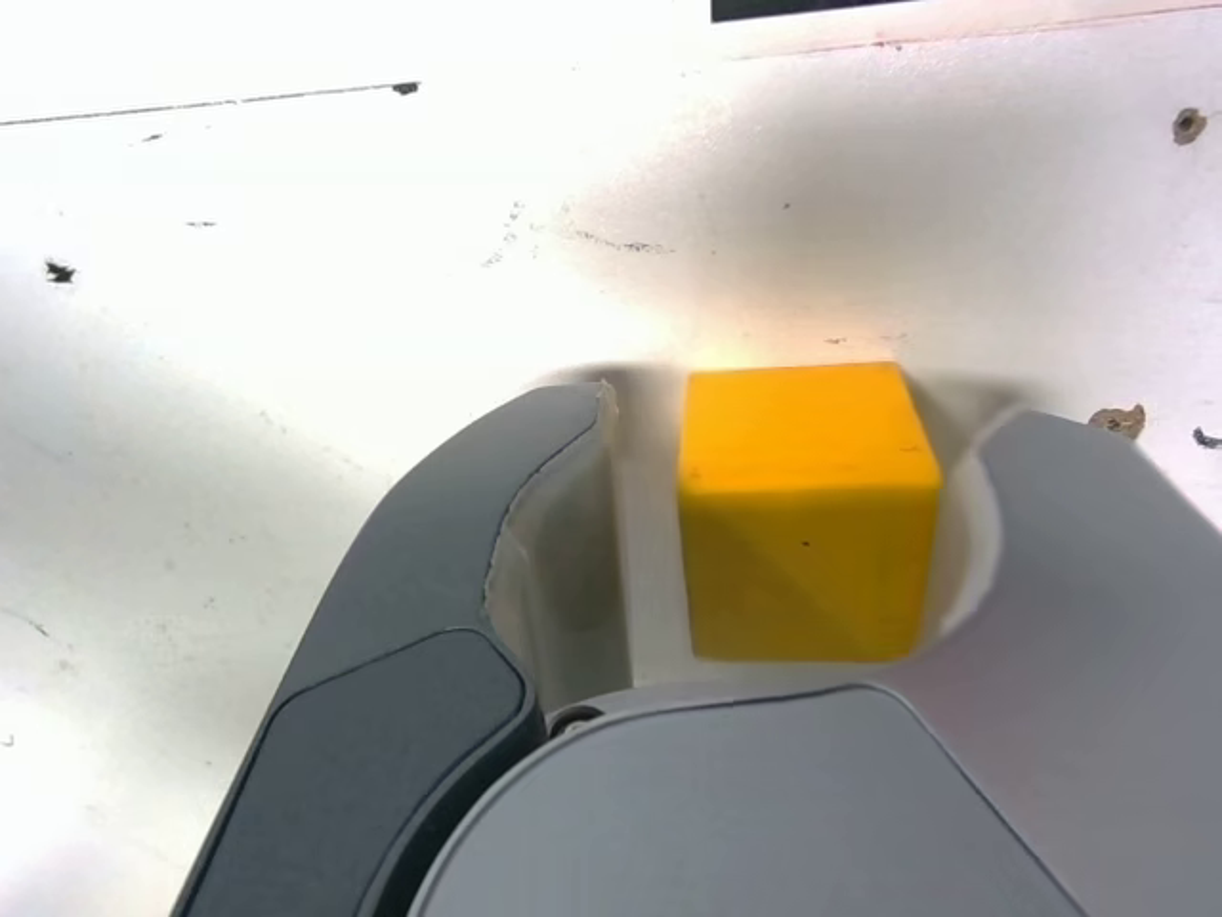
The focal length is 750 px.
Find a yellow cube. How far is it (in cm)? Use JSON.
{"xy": [808, 467], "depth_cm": 11.4}
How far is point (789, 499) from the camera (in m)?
0.11
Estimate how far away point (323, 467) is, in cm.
17.6
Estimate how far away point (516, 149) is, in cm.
13.1
